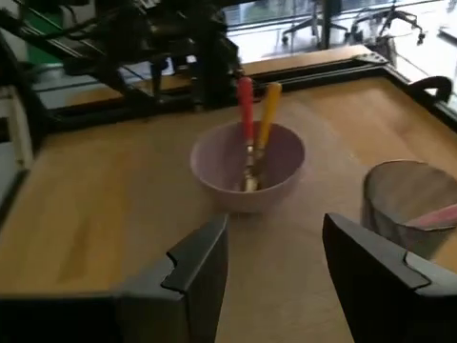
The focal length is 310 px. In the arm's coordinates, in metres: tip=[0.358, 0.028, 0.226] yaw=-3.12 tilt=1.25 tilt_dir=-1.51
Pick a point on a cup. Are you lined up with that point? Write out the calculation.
Cup: pixel (414, 206)
Going straight down, the gripper lands: below the image
Error right in the image ≈ 0.140 m
Error up in the image ≈ 0.146 m
Image right, in the arm's axes = (cos(yaw), sin(yaw)) = (cos(-3.12), sin(-3.12)) = (-1.000, -0.022)
Image up, in the arm's axes = (-sin(yaw), cos(yaw)) = (0.022, -1.000)
Move = error right × image right + error up × image up = 0.140 × (-1.000, -0.022) + 0.146 × (0.022, -1.000) = (-0.137, -0.149) m
New position = tip + move = (0.358, 0.028) + (-0.137, -0.149) = (0.221, -0.121) m
Length of the move = √((-0.137)² + (-0.149)²) = 0.202 m
Lined up (within 0.02 m)? 0.202 ≥ 0.02, so no
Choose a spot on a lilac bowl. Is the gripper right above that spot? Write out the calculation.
Lilac bowl: pixel (222, 164)
Going straight down, the gripper lands: below the image
Error right in the image ≈ -0.071 m
Error up in the image ≈ 0.292 m
Image right, in the arm's axes = (cos(yaw), sin(yaw)) = (cos(-3.12), sin(-3.12)) = (-1.000, -0.022)
Image up, in the arm's axes = (-sin(yaw), cos(yaw)) = (0.022, -1.000)
Move = error right × image right + error up × image up = -0.071 × (-1.000, -0.022) + 0.292 × (0.022, -1.000) = (0.077, -0.290) m
New position = tip + move = (0.358, 0.028) + (0.077, -0.290) = (0.435, -0.262) m
Length of the move = √(0.077² + (-0.290)²) = 0.300 m
Lined up (within 0.02 m)? 0.300 ≥ 0.02, so no
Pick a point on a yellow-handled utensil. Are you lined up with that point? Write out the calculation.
Yellow-handled utensil: pixel (268, 110)
Going straight down, the gripper lands: below the image
Error right in the image ≈ 0.004 m
Error up in the image ≈ 0.327 m
Image right, in the arm's axes = (cos(yaw), sin(yaw)) = (cos(-3.12), sin(-3.12)) = (-1.000, -0.022)
Image up, in the arm's axes = (-sin(yaw), cos(yaw)) = (0.022, -1.000)
Move = error right × image right + error up × image up = 0.004 × (-1.000, -0.022) + 0.327 × (0.022, -1.000) = (0.003, -0.327) m
New position = tip + move = (0.358, 0.028) + (0.003, -0.327) = (0.361, -0.299) m
Length of the move = √(0.003² + (-0.327)²) = 0.327 m
Lined up (within 0.02 m)? 0.327 ≥ 0.02, so no
